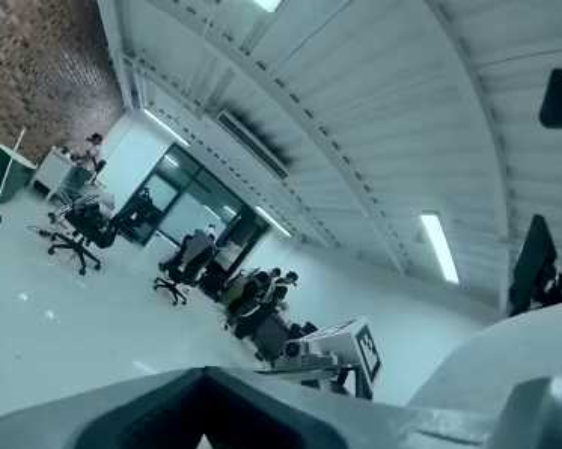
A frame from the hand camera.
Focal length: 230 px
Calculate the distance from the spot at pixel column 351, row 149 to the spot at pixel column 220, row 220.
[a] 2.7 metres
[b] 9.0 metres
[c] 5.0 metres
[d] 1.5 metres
[a] 2.7 metres
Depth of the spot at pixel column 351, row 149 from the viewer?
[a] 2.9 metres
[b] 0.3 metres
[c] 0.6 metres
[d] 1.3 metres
[a] 2.9 metres
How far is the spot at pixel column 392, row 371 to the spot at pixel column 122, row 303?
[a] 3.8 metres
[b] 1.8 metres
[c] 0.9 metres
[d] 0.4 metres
[a] 3.8 metres
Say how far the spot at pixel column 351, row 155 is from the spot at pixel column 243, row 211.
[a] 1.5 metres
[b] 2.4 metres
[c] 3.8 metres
[b] 2.4 metres
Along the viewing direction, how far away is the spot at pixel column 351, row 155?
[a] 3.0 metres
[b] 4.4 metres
[a] 3.0 metres
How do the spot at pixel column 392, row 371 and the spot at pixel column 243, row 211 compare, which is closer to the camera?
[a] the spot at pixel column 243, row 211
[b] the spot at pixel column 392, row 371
[b] the spot at pixel column 392, row 371
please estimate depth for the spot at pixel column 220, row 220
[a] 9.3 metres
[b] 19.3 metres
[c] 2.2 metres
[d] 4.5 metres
[d] 4.5 metres
